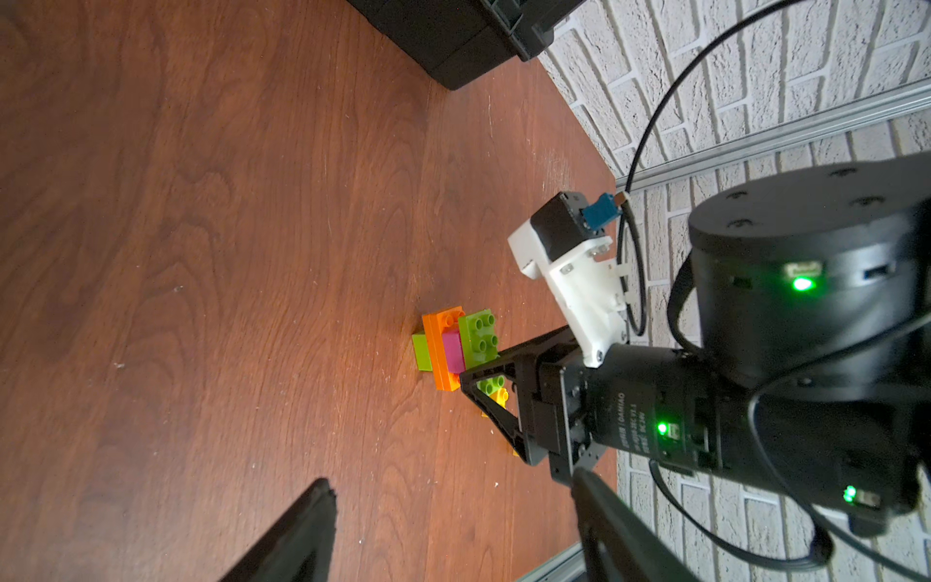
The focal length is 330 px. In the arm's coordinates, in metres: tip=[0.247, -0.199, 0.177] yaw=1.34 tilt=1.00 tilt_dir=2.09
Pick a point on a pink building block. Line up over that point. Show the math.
Pink building block: at (456, 347)
Where the gripper would land: (258, 412)
Error right in the image ≈ 0.126 m
Error up in the image ≈ 0.037 m
Image right, in the arm's axes = (cos(yaw), sin(yaw)) = (cos(1.34), sin(1.34)) = (0.229, 0.973)
Image up, in the arm's axes = (-sin(yaw), cos(yaw)) = (-0.973, 0.229)
Move = error right × image right + error up × image up = 0.126 × (0.229, 0.973) + 0.037 × (-0.973, 0.229) = (-0.007, 0.131) m
Goal = tip + move = (0.247, -0.199) + (-0.007, 0.131) = (0.240, -0.068) m
Length of the move = √((-0.007)² + 0.131²) = 0.131 m
Already lined up (within 0.02 m)? 0.131 ≥ 0.02, so no
